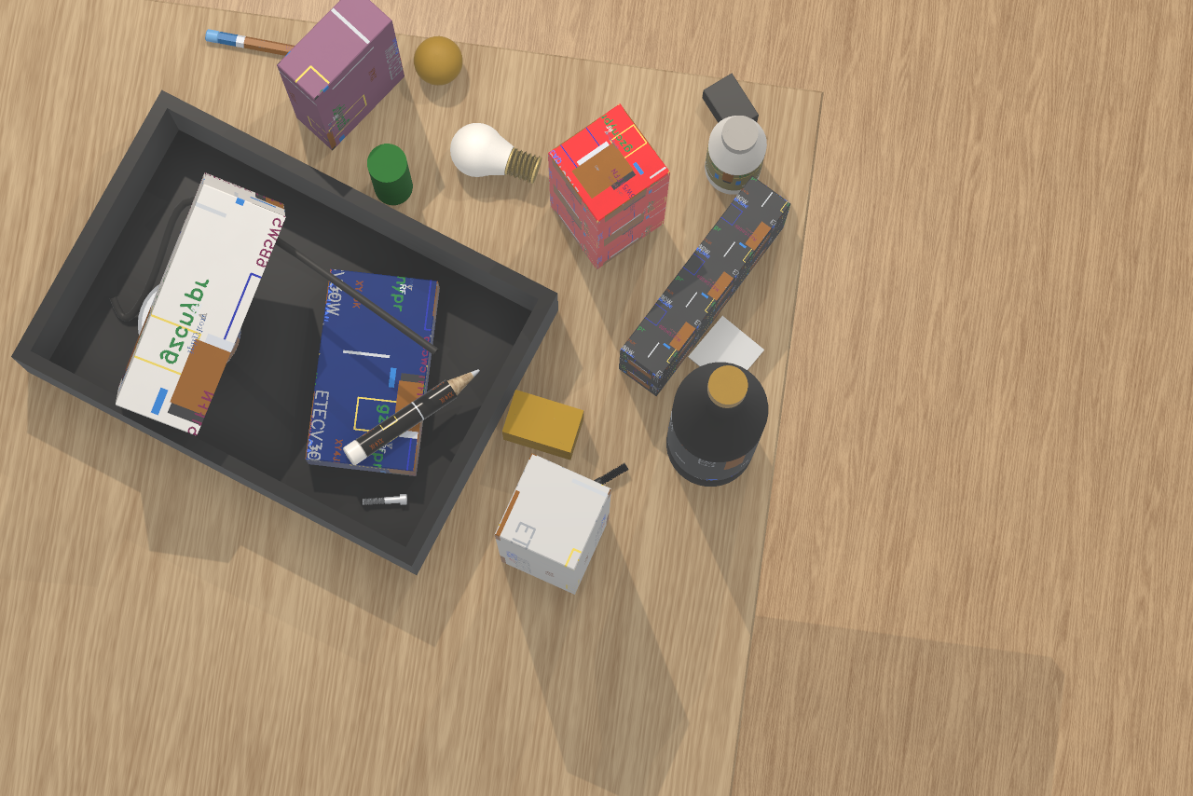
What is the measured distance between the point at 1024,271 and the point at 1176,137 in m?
0.245

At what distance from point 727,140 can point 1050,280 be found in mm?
1059

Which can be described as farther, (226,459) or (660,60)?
(660,60)

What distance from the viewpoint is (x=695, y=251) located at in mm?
2390

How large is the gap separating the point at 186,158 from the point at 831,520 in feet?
3.549

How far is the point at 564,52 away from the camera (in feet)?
11.123

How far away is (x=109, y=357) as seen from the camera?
2465mm

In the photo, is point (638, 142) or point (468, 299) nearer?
point (638, 142)

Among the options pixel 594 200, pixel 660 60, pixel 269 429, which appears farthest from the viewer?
pixel 660 60

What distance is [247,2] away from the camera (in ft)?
11.148

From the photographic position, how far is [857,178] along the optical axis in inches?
132.57

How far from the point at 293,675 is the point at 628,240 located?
18.44 inches

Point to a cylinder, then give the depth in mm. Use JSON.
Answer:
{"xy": [390, 174], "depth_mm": 2409}

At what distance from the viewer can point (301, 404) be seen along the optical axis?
2.460 m

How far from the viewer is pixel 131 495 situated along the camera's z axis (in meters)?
2.449

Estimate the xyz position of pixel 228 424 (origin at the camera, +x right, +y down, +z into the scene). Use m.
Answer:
(-0.316, 0.023, 2.457)

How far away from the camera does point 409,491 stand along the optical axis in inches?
96.38

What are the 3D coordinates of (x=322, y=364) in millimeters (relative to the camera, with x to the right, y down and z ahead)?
(-233, -28, 2432)

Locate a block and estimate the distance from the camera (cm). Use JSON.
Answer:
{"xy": [728, 100], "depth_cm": 248.1}
